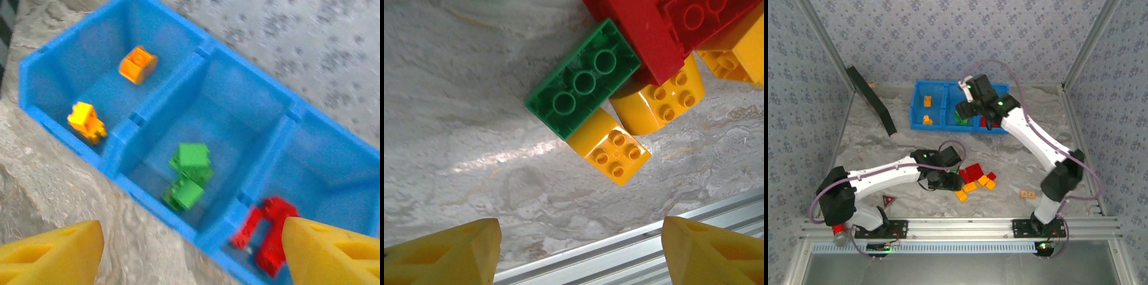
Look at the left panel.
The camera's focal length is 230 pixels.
Fingertips to the blue bin at <128, 128>: how far? [mm] Roughly is fine. 192
